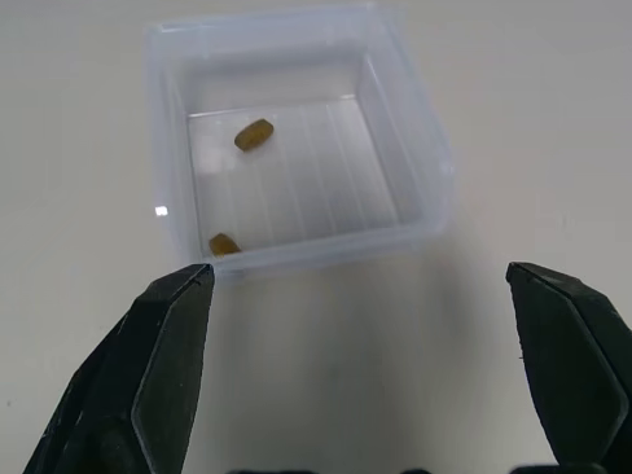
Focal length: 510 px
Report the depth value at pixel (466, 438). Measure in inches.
6.3 inches
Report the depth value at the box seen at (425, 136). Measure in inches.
8.4 inches
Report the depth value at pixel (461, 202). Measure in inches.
8.3 inches
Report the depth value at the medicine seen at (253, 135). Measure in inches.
8.4 inches
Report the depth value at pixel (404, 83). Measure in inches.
9.0 inches
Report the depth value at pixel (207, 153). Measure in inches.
8.5 inches
